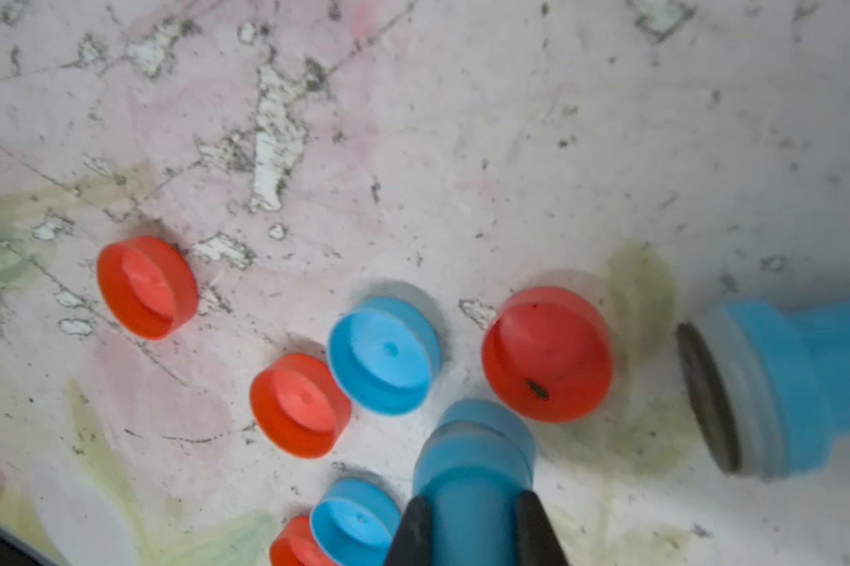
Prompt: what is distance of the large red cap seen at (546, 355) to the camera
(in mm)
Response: around 96 mm

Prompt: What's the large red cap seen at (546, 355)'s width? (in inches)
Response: around 1.0 in

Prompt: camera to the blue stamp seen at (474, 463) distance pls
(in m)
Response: around 0.094 m

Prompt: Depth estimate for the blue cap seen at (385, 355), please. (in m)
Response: around 0.110 m

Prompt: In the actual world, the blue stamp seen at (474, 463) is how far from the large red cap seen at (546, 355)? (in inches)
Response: around 1.0 in

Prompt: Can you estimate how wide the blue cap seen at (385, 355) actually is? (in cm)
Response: around 2.6 cm

